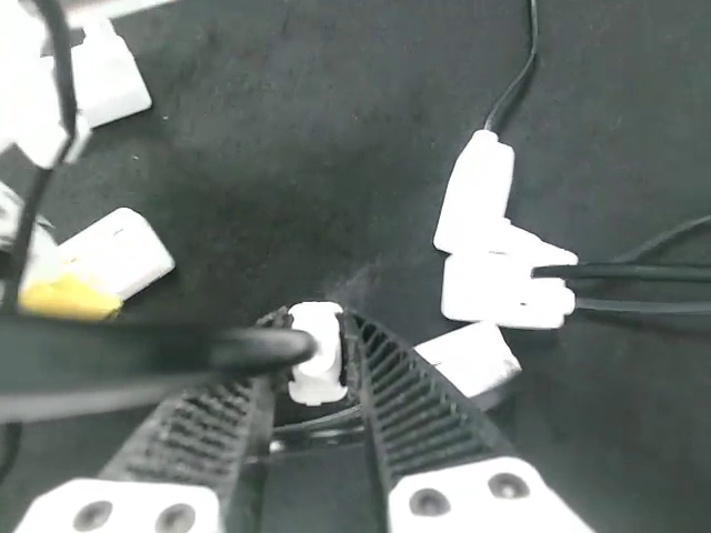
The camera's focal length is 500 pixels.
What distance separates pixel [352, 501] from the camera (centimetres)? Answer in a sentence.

In camera coordinates, pixel [352, 501] has a depth of 21.9 cm.

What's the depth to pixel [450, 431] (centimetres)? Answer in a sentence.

The distance from the camera to pixel [450, 431] is 9.0 cm.

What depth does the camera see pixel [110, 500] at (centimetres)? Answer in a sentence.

The z-distance from the camera to pixel [110, 500] is 7.3 cm.

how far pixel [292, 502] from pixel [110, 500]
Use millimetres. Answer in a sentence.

Pixel [292, 502] and pixel [110, 500] sit about 160 mm from each other.

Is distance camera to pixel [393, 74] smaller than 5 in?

no

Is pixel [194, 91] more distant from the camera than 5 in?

yes

